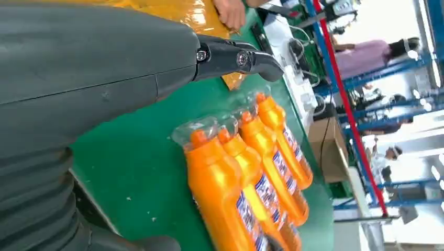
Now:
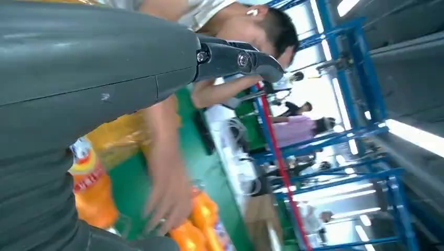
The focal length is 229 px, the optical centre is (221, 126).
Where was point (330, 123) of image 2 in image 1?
[410, 45]
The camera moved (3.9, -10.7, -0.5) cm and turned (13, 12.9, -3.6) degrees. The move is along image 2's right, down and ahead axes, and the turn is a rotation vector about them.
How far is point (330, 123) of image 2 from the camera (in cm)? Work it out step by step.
In image 1: (410, 45)
Lens distortion: small
With the camera's turn undone = (410, 45) rotated by (-13, -12.9, 3.6) degrees = (332, 115)
Shift in y = 115 - 123 = -8 px, too small to triangulate
Depth by eye ≈ 262.3 cm
